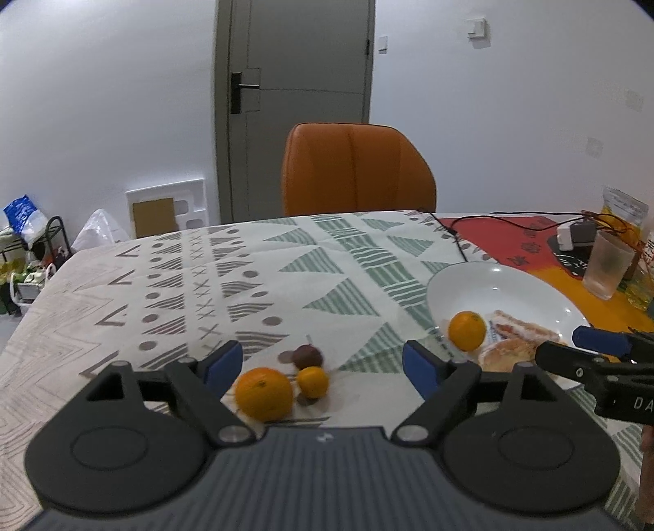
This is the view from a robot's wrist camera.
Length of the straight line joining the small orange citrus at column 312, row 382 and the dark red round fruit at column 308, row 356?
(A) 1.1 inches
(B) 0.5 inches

(A)

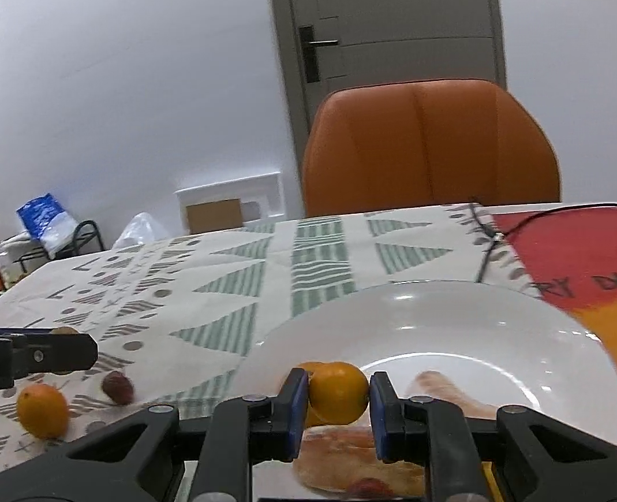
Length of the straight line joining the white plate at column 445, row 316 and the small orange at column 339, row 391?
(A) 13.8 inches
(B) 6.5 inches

(B)

